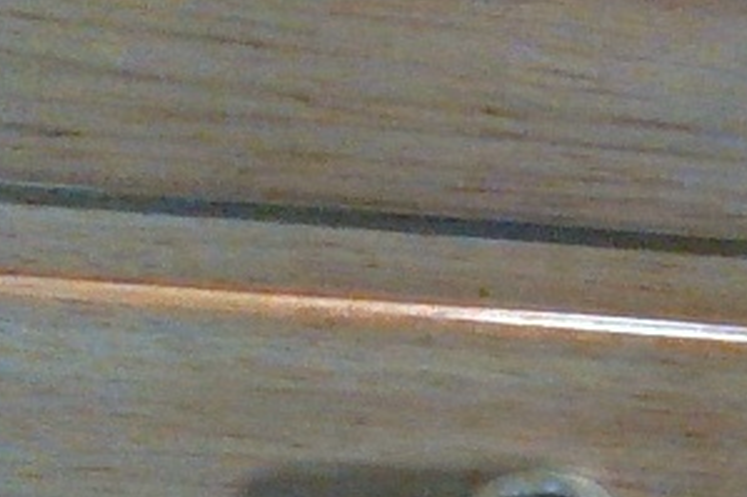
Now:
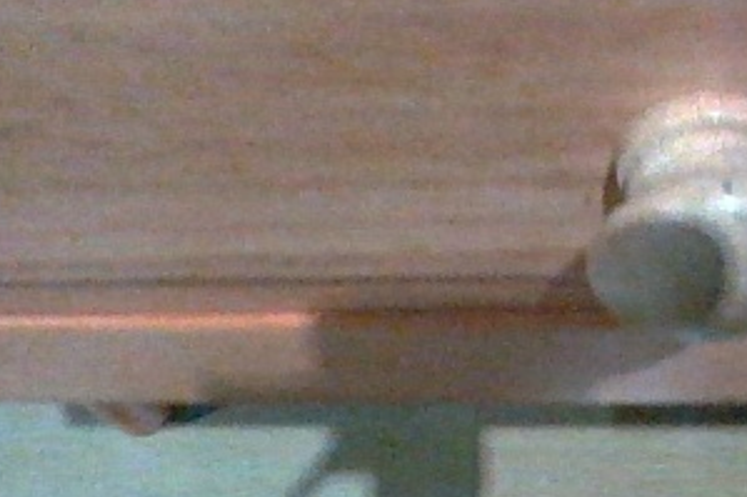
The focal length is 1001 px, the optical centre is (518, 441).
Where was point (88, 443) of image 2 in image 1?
out of view
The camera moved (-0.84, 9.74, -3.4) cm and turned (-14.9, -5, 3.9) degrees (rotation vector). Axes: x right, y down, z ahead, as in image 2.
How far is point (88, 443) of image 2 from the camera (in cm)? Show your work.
Same point in image 1: out of view, so can't triangulate
Depth: about 45.5 cm
